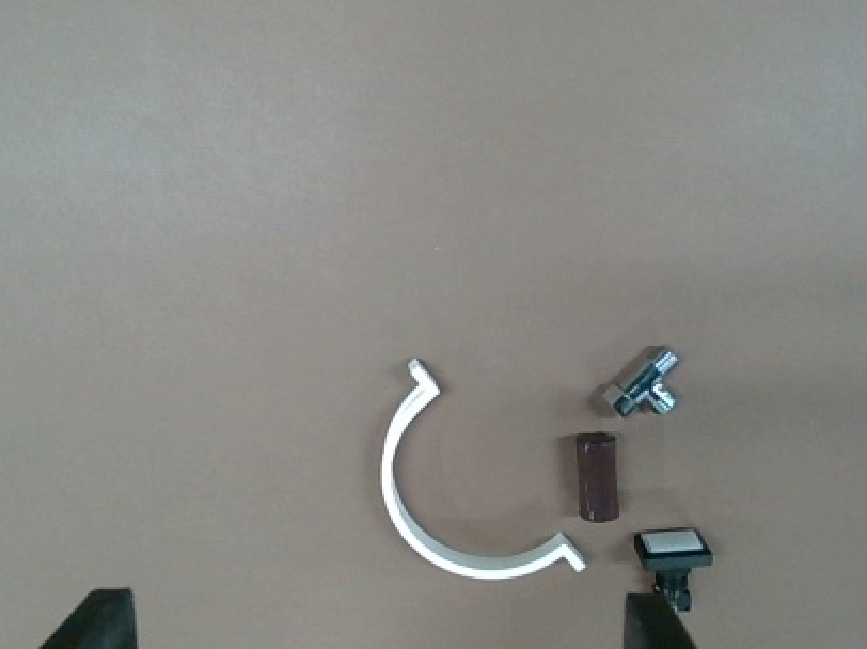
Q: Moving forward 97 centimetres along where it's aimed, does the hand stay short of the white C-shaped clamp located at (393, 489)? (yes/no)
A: no
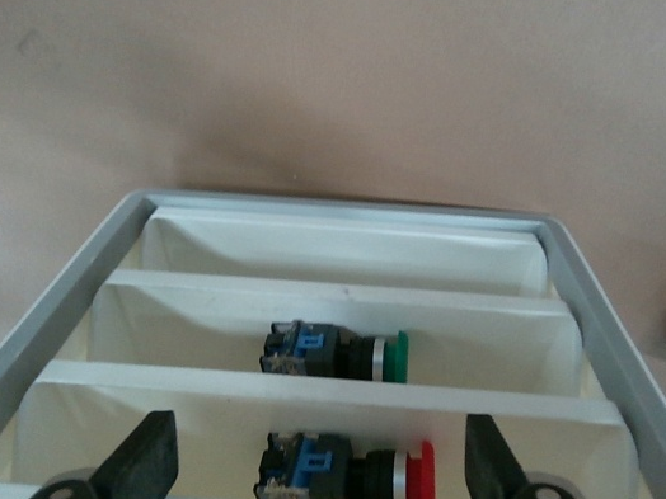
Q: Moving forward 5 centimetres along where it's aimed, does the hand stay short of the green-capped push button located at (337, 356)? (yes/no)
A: yes
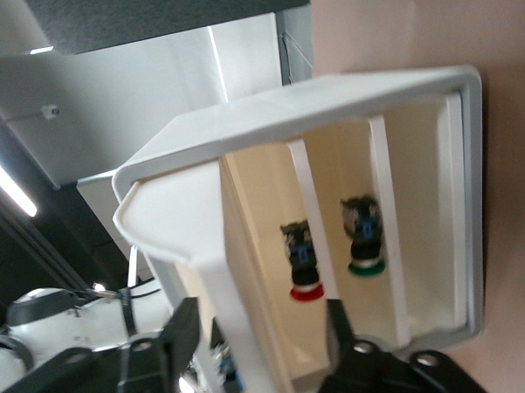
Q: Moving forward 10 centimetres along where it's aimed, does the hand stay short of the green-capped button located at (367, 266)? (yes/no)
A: yes
